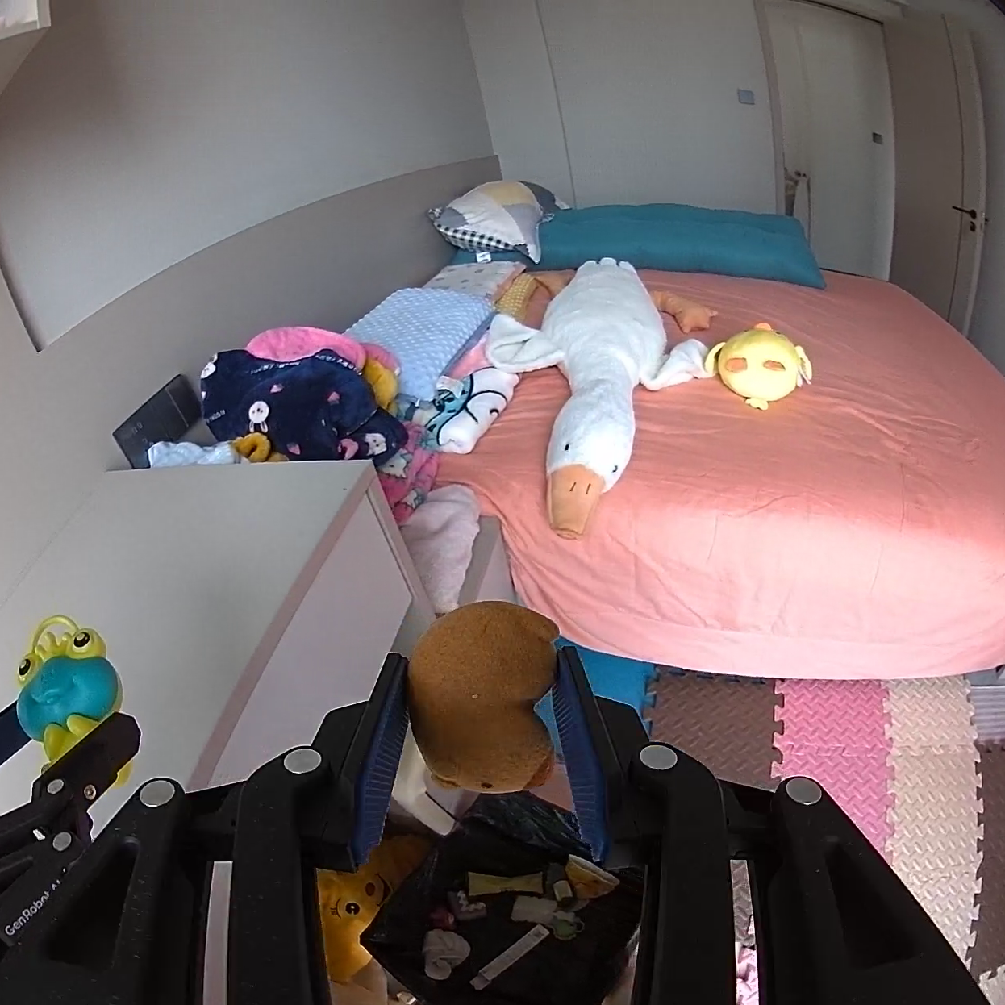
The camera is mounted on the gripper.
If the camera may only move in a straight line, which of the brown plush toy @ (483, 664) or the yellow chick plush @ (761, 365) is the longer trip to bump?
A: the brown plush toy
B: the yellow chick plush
B: the yellow chick plush
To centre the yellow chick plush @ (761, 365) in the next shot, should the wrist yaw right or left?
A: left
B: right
B: right
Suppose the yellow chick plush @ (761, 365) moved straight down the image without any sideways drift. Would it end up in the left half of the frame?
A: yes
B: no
B: no
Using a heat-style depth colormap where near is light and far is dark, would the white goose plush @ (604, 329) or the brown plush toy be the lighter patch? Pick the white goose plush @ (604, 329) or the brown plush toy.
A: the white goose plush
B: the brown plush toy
B: the brown plush toy
